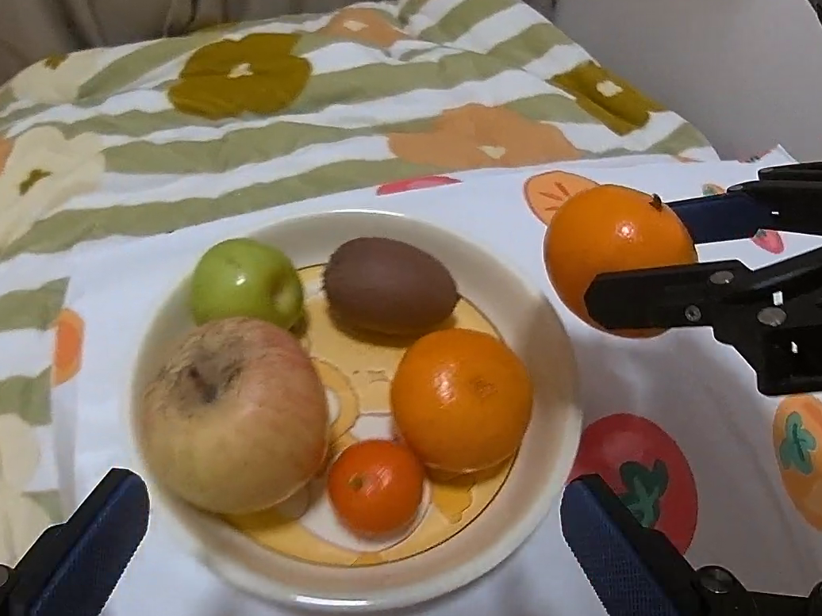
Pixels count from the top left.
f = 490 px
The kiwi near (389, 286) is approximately 6.3 centimetres in width.
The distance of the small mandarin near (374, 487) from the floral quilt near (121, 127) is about 75.0 centimetres.
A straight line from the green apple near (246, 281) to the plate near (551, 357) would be 13.6 centimetres long.
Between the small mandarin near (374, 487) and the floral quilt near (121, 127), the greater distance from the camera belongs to the floral quilt.
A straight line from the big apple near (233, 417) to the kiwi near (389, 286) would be 10.0 centimetres long.
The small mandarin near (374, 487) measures 3.5 centimetres across.
